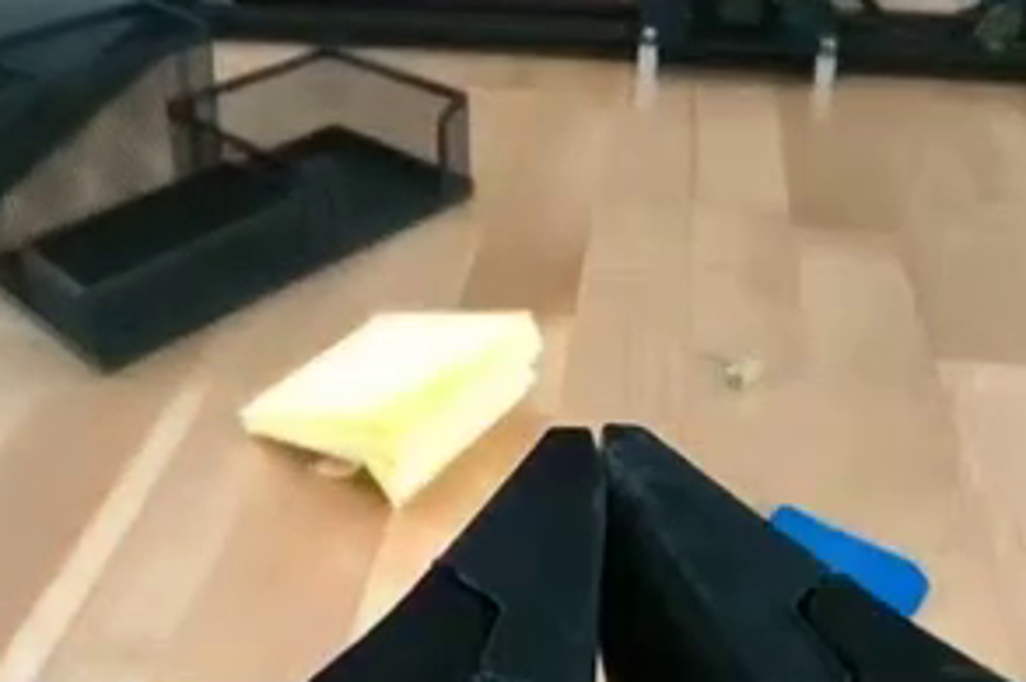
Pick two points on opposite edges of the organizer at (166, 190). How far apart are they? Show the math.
Physical span ≈ 13.3 cm
Edges: (162, 10), (258, 298)
Span in the image = √((258 − 162)² + (298 − 10)²) = 304 px
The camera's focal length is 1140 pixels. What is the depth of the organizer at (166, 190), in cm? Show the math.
Distance from the camera = focal length × physical span ÷ span in the image = 1140 × 13.3 ÷ 304 = 49.9 cm
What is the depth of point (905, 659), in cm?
6.2
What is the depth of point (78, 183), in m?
0.473
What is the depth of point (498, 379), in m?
0.406
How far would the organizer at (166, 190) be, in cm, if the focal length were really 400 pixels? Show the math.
Distance from the camera = focal length × physical span ÷ span in the image = 400 × 13.3 ÷ 304 = 17.5 cm
